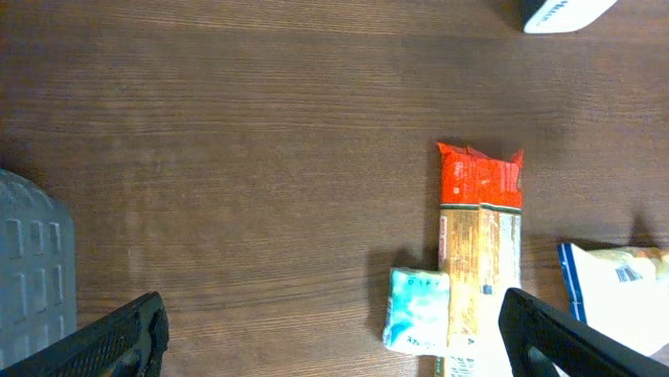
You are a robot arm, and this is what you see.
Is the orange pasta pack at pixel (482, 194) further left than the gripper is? Nope
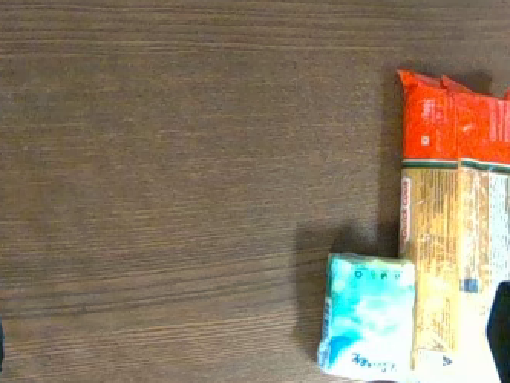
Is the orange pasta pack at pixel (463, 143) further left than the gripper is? Nope
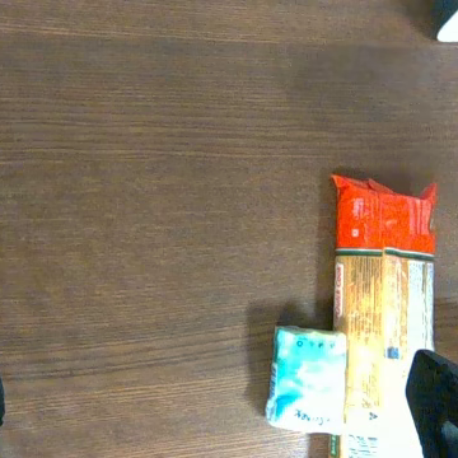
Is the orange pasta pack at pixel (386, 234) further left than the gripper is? Nope
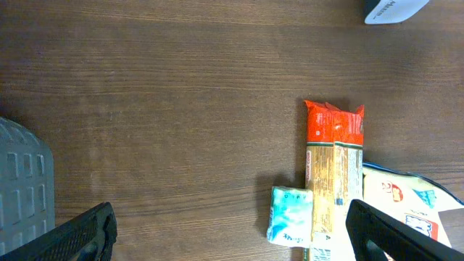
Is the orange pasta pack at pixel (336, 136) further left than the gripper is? Nope
